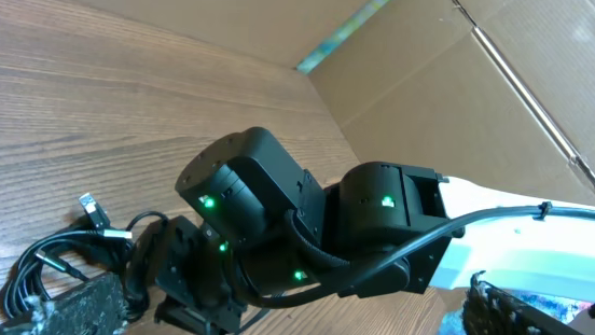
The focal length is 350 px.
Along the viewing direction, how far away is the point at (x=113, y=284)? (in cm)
The estimated depth of the point at (x=113, y=284) from the camera is 9.1 cm.

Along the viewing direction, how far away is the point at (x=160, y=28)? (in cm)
The estimated depth of the point at (x=160, y=28) from the camera is 67.5 cm.

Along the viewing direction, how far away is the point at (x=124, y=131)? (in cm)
The estimated depth of the point at (x=124, y=131) from the camera is 47.8 cm.

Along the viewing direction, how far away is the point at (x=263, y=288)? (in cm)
The estimated depth of the point at (x=263, y=288) from the camera is 25.2 cm.

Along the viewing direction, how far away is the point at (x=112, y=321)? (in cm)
The estimated depth of the point at (x=112, y=321) from the camera is 9.0 cm.

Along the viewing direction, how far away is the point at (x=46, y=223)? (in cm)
The estimated depth of the point at (x=46, y=223) from the camera is 34.7 cm.

